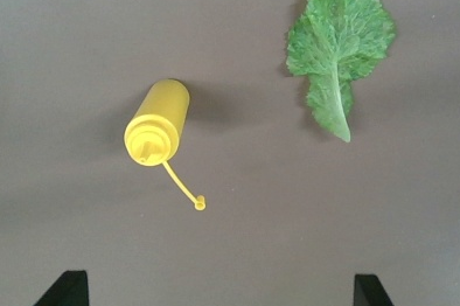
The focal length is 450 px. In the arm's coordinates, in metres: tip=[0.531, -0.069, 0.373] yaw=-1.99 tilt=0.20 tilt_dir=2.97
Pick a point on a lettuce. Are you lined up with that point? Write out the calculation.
Lettuce: at (336, 53)
Going straight down, the gripper lands at: (225, 71)
Gap right in the image ≈ 0.124 m
Gap up in the image ≈ 0.024 m
Image right, in the arm's axes = (cos(yaw), sin(yaw)) = (cos(-1.99), sin(-1.99)) = (-0.407, -0.913)
Image up, in the arm's axes = (-sin(yaw), cos(yaw)) = (0.913, -0.407)
Move = gap right · image right + gap up · image up = 0.124 · (-0.407, -0.913) + 0.024 · (0.913, -0.407) = (-0.029, -0.123) m
New position = tip + move = (0.531, -0.069) + (-0.029, -0.123) = (0.502, -0.192) m
Distance to move = √((-0.029)² + (-0.123)²) = 0.126 m
Lined up (within 0.02 m)? 0.126 ≥ 0.02, so no
